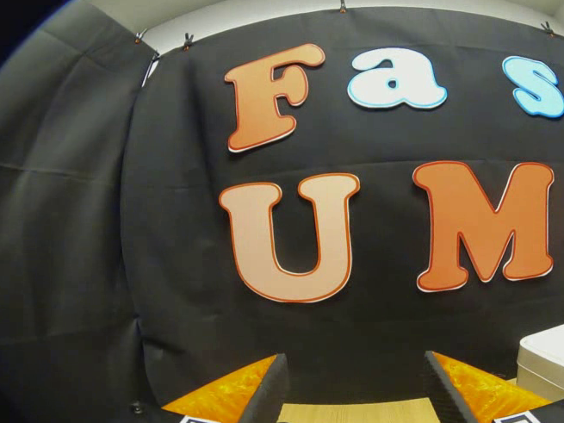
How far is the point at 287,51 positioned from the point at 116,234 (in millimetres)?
723

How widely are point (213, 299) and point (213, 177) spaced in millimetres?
346

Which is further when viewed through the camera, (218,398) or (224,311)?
(224,311)

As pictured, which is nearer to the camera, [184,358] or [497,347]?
[497,347]

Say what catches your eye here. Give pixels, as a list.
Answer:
- black cloth wall (61,250)

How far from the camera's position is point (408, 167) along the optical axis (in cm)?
53.7

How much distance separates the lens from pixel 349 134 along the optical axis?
1.922 ft

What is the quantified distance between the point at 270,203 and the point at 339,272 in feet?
0.763

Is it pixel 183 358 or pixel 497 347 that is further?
pixel 183 358

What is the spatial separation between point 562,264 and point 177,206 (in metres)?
0.972

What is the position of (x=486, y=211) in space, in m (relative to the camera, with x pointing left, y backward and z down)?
(-0.433, -0.472, -0.011)

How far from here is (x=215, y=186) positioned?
2.293 ft

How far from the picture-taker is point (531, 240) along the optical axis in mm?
424

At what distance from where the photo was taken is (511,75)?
1.516ft

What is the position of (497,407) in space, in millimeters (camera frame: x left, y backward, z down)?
(-74, -52, 83)

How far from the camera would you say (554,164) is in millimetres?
399

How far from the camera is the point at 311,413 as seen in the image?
0.519m

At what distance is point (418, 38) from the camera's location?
567 mm
